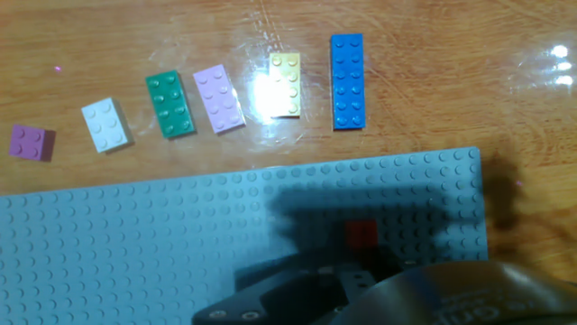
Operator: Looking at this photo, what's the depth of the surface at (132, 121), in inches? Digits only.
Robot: 8.6
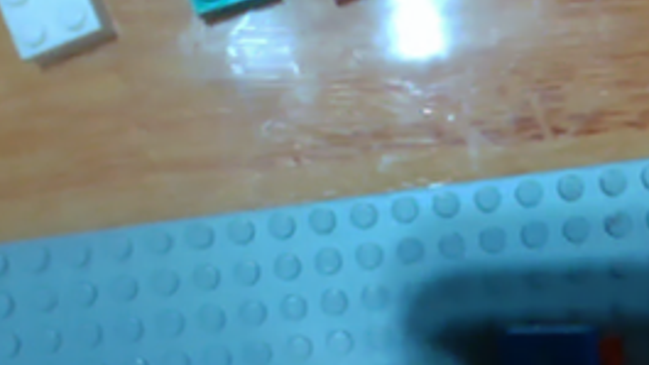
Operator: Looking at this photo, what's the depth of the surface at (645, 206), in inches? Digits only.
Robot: 8.2
